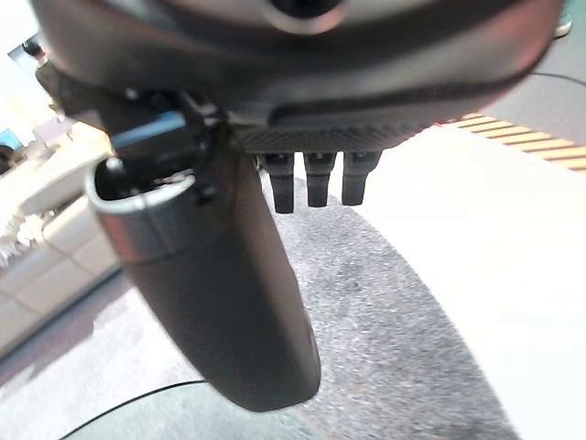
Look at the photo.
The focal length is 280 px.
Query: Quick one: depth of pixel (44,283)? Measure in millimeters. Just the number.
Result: 831
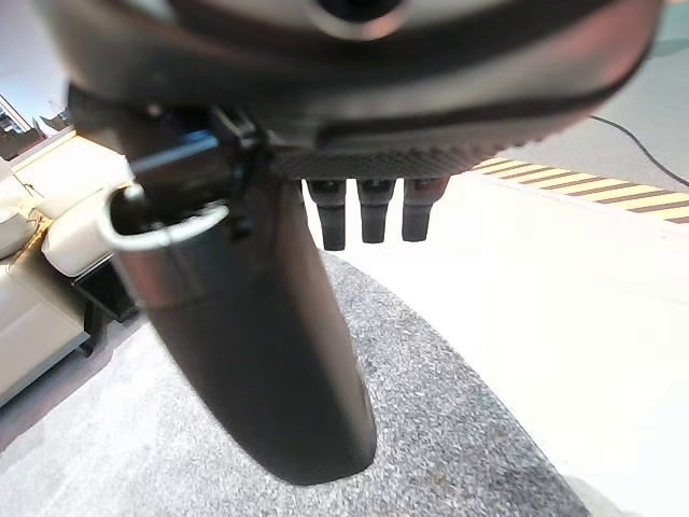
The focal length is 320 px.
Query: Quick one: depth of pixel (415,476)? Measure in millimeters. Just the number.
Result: 340
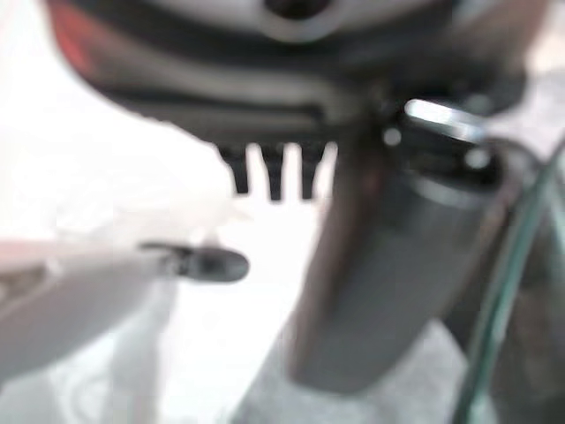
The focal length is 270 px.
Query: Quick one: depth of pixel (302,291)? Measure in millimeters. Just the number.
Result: 102
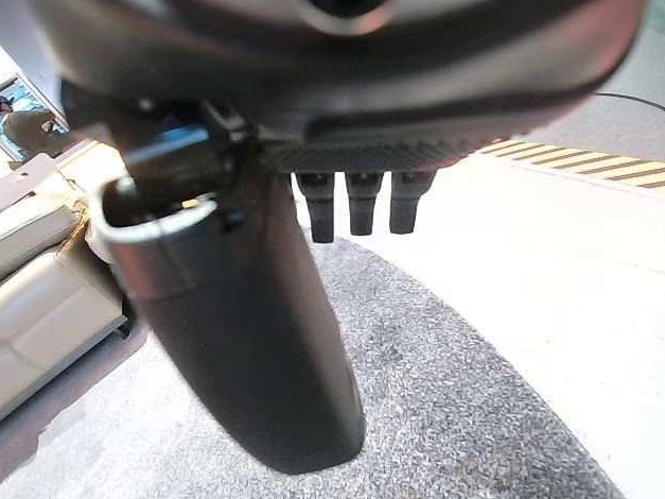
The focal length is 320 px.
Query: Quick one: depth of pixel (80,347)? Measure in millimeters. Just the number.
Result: 766
